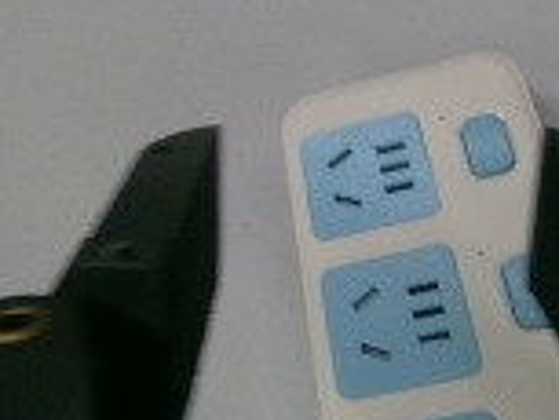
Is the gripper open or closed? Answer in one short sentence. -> The gripper is open.
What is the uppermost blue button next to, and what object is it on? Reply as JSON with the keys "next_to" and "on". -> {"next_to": "blue socket panel", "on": "white power strip"}
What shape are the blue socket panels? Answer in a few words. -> Roughly square
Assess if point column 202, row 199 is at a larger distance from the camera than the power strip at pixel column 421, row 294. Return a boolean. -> False
